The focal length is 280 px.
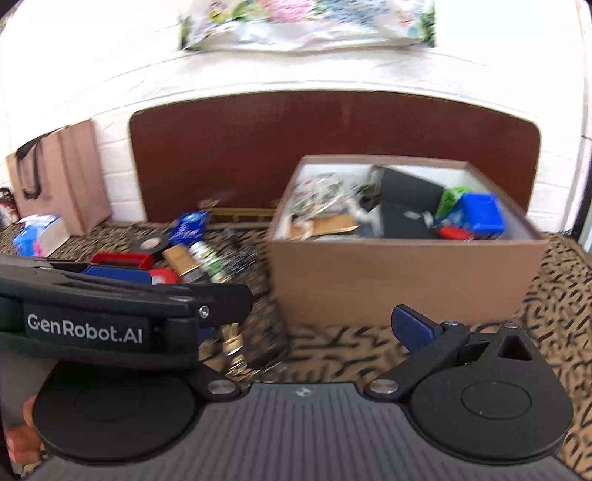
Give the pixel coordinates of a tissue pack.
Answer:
(37,232)

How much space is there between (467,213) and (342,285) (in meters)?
0.17

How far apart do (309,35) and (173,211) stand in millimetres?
445

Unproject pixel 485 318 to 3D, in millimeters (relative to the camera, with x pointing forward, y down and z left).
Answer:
(270, 92, -218)

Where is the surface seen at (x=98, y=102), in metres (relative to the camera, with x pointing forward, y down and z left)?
(0.448, -0.322, 0.478)

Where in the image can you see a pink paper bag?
(62, 177)

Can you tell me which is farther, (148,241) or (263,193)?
(263,193)

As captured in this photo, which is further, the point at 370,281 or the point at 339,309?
the point at 339,309

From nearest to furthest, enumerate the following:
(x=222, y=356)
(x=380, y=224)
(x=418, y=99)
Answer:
(x=222, y=356) → (x=380, y=224) → (x=418, y=99)

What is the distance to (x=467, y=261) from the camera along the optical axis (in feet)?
0.75

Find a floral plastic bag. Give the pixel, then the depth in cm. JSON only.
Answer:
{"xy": [303, 22], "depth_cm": 34.2}

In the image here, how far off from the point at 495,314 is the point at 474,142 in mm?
312

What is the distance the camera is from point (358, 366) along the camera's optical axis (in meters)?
0.25

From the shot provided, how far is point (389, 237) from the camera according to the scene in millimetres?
281

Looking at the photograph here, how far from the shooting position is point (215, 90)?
1.448 feet

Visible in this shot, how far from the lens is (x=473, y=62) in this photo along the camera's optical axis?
1.200 feet

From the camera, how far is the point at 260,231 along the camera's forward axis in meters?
0.49

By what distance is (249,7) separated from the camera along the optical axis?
1.109 ft

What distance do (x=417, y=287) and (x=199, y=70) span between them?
20.00 inches

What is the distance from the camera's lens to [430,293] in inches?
10.09
